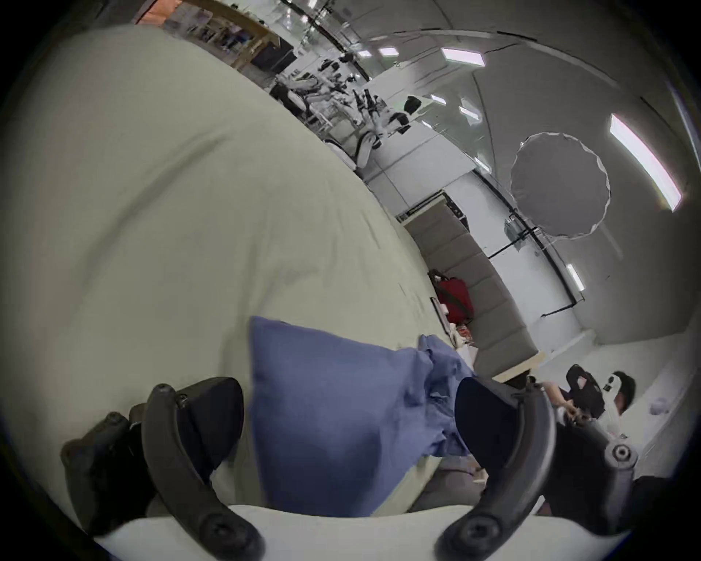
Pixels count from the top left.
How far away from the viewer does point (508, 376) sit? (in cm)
Its depth is about 73.8cm.

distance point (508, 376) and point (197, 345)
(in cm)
I'd say 114.0cm.

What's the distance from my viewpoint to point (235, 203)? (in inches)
I'd say 6.2in.

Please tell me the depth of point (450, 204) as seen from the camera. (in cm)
The depth is 408.7cm.

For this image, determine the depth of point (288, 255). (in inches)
Looks like 7.3in.

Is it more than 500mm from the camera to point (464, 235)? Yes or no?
yes

